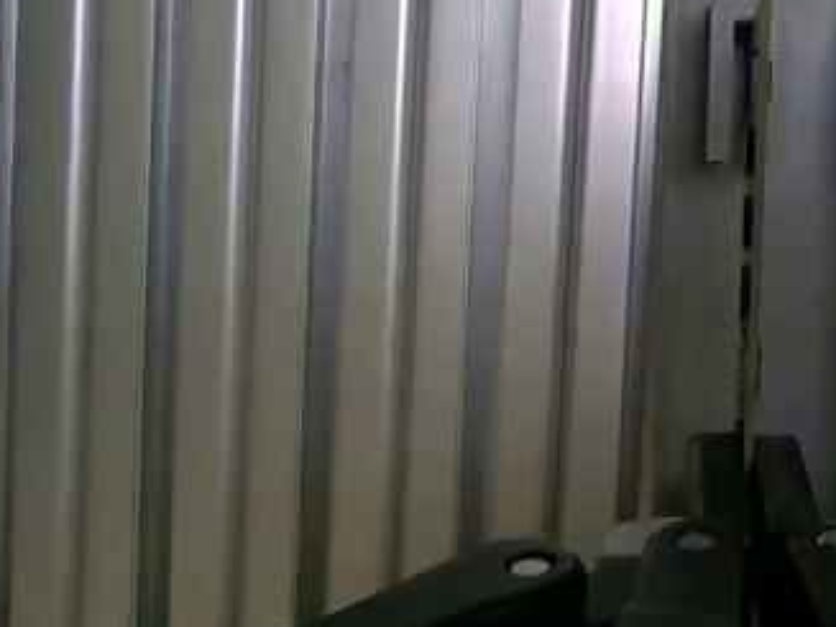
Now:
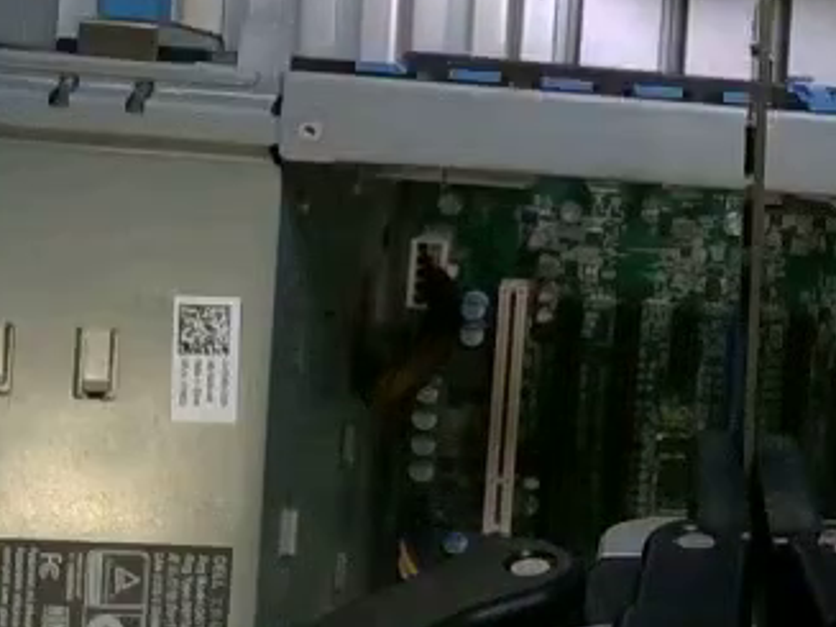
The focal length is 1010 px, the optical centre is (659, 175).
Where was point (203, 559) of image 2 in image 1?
out of view
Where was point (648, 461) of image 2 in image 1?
out of view
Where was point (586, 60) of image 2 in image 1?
out of view
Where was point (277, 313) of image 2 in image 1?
out of view
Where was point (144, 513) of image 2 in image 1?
out of view
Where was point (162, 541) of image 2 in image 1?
out of view
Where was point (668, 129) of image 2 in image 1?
out of view
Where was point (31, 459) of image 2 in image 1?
out of view
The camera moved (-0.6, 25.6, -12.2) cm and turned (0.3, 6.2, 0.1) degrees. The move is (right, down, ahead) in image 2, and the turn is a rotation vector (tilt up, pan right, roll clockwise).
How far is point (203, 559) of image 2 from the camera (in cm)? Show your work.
Match in image 1: out of view, so can't triangulate
Depth by eye: about 20.4 cm
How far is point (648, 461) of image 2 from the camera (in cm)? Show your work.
Match in image 1: out of view, so can't triangulate
Depth by eye: about 36.3 cm
